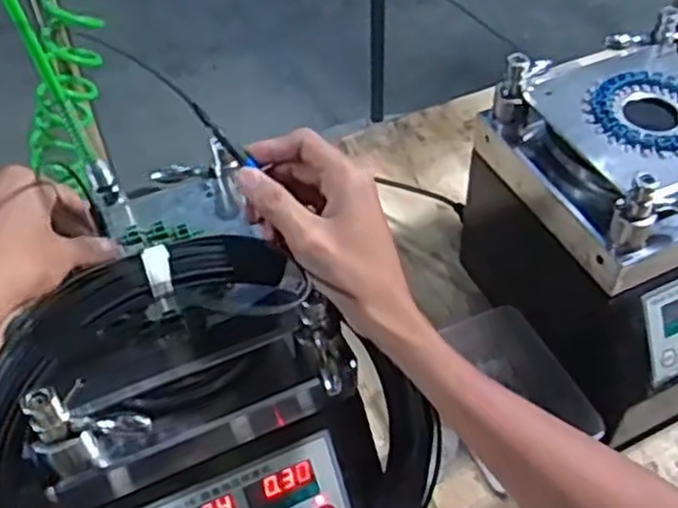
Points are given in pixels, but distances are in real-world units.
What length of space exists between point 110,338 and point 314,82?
2088 millimetres

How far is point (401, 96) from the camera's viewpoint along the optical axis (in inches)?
79.64

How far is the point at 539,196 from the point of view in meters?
0.669

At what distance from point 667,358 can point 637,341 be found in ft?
0.140

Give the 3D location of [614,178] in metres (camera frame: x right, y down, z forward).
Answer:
(0.227, -0.062, 0.610)

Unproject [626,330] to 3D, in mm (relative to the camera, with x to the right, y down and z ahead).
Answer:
(248, 66, 631)

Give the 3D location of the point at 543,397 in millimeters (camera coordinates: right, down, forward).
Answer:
(213, 150, 763)

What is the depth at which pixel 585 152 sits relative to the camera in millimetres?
635

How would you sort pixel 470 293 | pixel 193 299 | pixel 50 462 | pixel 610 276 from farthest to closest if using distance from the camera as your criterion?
pixel 470 293
pixel 610 276
pixel 193 299
pixel 50 462

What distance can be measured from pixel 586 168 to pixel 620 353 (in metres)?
0.165

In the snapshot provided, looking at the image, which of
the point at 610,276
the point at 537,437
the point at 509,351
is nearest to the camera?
the point at 537,437

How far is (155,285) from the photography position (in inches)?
18.68

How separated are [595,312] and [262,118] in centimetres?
192.6

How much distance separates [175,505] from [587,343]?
0.380m

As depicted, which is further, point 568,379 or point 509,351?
point 509,351

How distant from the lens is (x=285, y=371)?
0.540m

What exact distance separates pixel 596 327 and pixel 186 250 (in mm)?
367

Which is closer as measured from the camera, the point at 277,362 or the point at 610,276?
the point at 277,362

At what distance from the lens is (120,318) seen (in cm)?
51.8

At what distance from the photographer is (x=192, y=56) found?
268.3cm

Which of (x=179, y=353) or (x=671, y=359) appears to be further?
(x=671, y=359)

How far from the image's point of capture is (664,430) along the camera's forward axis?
750mm

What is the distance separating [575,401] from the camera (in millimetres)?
713
